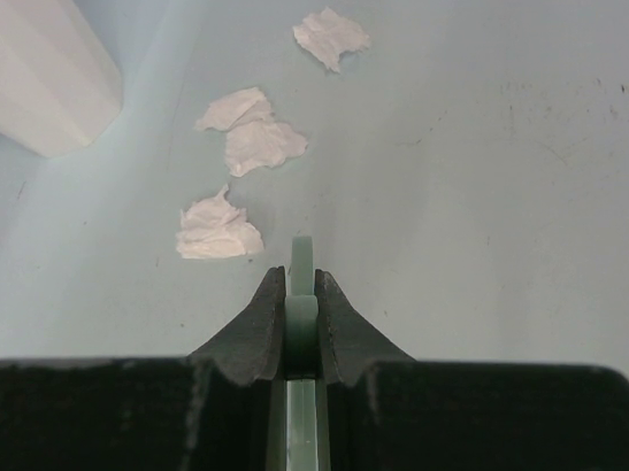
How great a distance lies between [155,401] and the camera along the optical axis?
0.035m

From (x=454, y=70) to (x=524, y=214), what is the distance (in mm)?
186

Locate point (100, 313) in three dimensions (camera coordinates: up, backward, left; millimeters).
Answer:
(-81, -463, 223)

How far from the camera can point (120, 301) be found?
46.4 cm

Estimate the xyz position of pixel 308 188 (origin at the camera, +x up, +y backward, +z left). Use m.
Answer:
(0.049, -0.471, 0.006)

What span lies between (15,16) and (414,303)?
461 mm

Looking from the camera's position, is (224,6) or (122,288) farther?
(224,6)

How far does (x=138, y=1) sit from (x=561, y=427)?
78.8 cm

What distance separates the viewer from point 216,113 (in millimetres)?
537

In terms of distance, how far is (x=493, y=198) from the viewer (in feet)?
1.394

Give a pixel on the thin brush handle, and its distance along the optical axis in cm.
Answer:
(301, 261), 13.6 cm

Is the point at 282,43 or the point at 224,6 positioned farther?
the point at 224,6

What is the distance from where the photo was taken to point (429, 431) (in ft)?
0.107

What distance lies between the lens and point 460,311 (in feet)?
1.277

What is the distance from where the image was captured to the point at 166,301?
0.453 metres

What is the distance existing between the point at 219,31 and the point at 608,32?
464 mm

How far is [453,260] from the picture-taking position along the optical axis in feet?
1.342

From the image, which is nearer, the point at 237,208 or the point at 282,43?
the point at 237,208
